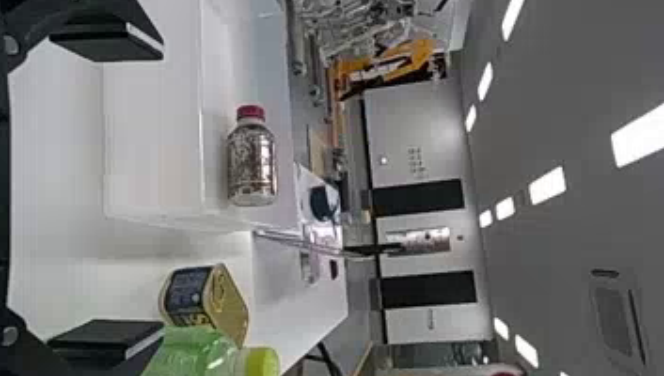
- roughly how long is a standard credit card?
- A standard credit card is about 8.6 cm long.
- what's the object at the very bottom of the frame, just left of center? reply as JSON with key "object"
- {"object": "green bottle"}
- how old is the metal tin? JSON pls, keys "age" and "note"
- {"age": null, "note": "can't tell the tin's age from a photo"}
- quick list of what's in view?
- bottles, tin, white box, table, gripper, ceiling lights
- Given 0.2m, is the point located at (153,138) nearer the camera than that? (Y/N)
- N
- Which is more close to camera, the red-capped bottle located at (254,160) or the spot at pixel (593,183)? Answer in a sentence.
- The red-capped bottle located at (254,160) is closer to the camera.
